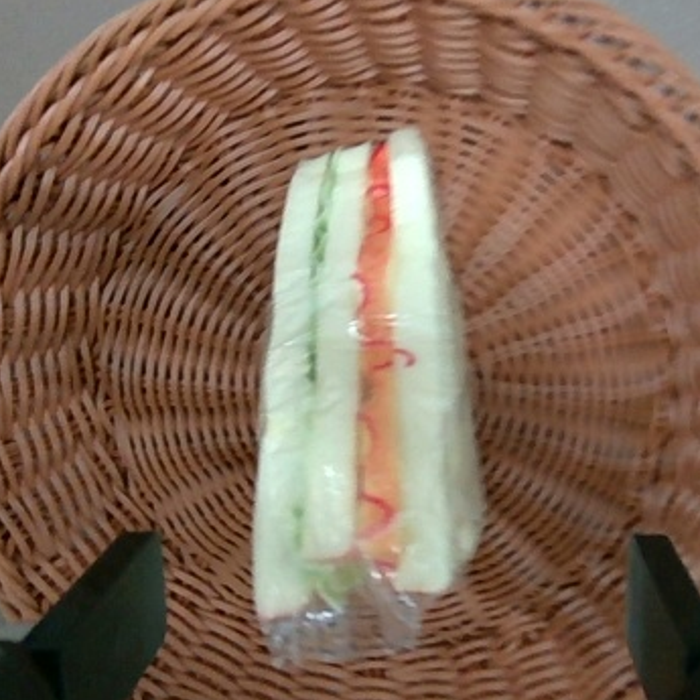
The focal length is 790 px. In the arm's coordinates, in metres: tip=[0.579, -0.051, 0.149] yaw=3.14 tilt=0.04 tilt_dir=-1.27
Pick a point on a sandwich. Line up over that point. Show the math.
Sandwich: pixel (370, 386)
Where the gripper would land: (411, 491)
Gap right in the image ~ -0.011 m
Gap up in the image ~ 0.023 m
Image right, in the arm's axes = (cos(yaw), sin(yaw)) = (cos(3.14), sin(3.14)) = (-1.000, 0.002)
Image up, in the arm's axes = (-sin(yaw), cos(yaw)) = (-0.002, -1.000)
Move = gap right * image right + gap up * image up = -0.011 * (-1.000, 0.002) + 0.023 * (-0.002, -1.000) = (0.011, -0.023) m
New position = tip + move = (0.579, -0.051) + (0.011, -0.023) = (0.590, -0.074) m
Distance to move = sqrt(0.011**2 + (-0.023)**2) = 0.025 m
Lined up before moving (within 0.02 m)? 0.025 >= 0.02, so no
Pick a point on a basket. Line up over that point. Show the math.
Basket: pixel (31, 203)
Where the gripper would land: (411, 491)
Gap right in the image ~ -0.128 m
Gap up in the image ~ 0.071 m
Image right, in the arm's axes = (cos(yaw), sin(yaw)) = (cos(3.14), sin(3.14)) = (-1.000, 0.002)
Image up, in the arm's axes = (-sin(yaw), cos(yaw)) = (-0.002, -1.000)
Move = gap right * image right + gap up * image up = -0.128 * (-1.000, 0.002) + 0.071 * (-0.002, -1.000) = (0.128, -0.071) m
New position = tip + move = (0.579, -0.051) + (0.128, -0.071) = (0.707, -0.122) m
Distance to move = sqrt(0.128**2 + (-0.071)**2) = 0.146 m
Lined up before moving (within 0.02 m)? 0.146 >= 0.02, so no
